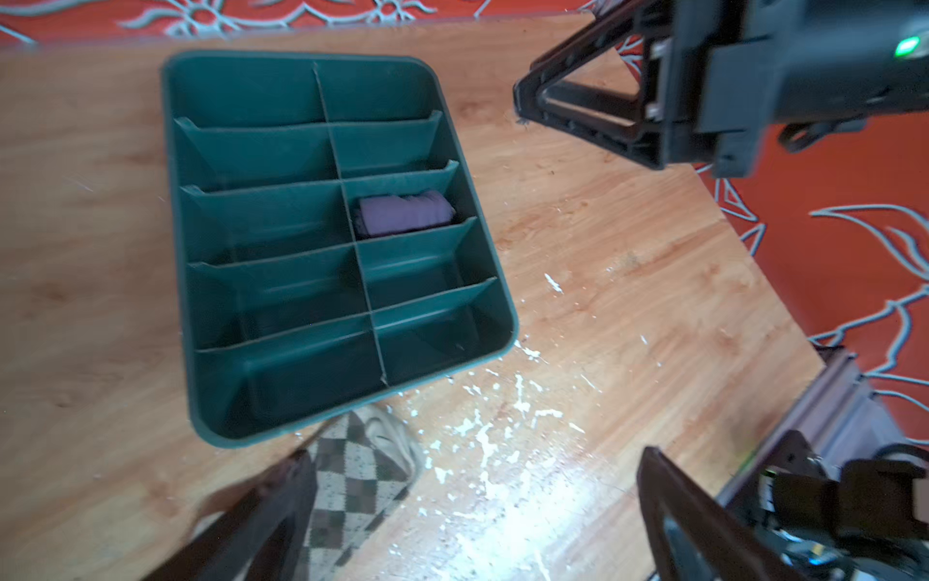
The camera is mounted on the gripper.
Find the depth of the green compartment tray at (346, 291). about 33.3 cm
Say whether the arm needs to shift left or right to align with the green compartment tray. left
